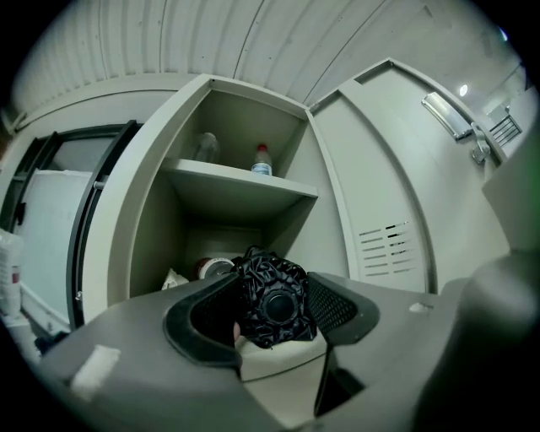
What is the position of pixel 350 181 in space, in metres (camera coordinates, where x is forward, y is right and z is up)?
(0.171, 0.120, 0.049)

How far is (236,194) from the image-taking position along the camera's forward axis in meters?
0.23

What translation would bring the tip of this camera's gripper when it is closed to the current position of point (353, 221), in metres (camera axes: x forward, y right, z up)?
(0.048, 0.105, 0.043)

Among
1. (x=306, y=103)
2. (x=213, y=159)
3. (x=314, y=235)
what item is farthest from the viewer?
(x=306, y=103)

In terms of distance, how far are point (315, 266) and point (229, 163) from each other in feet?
1.38

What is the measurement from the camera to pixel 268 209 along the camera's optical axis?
0.31 meters

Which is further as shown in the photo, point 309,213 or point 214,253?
point 214,253

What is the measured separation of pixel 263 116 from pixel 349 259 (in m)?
0.36

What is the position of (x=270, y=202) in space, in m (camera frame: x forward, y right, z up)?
(0.265, -0.001, 0.025)

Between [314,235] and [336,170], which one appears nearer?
[336,170]

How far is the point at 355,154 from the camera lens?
16.9 centimetres

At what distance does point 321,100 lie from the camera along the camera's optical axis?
8.86 inches

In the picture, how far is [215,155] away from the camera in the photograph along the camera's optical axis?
0.903ft

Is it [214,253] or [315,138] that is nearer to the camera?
[315,138]

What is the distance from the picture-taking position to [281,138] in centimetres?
35.6

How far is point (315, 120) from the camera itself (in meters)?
0.25

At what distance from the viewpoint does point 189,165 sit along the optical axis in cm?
15.3

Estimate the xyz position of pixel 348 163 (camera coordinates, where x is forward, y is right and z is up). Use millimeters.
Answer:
(177, 124, 81)

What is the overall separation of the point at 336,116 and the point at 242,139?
26.3cm

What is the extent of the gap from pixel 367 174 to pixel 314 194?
0.317 ft

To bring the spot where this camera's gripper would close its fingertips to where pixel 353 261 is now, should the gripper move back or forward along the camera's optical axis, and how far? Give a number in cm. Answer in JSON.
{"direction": "forward", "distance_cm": 2.5}

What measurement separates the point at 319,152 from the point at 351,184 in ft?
0.35

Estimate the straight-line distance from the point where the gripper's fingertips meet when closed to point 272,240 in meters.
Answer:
0.29

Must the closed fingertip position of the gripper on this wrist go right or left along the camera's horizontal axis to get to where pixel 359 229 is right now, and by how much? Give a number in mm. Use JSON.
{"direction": "right", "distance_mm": 109}

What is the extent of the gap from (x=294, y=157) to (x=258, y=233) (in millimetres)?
311

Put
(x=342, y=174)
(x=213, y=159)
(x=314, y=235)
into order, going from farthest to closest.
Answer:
(x=213, y=159), (x=314, y=235), (x=342, y=174)

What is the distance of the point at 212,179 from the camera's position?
0.589 ft
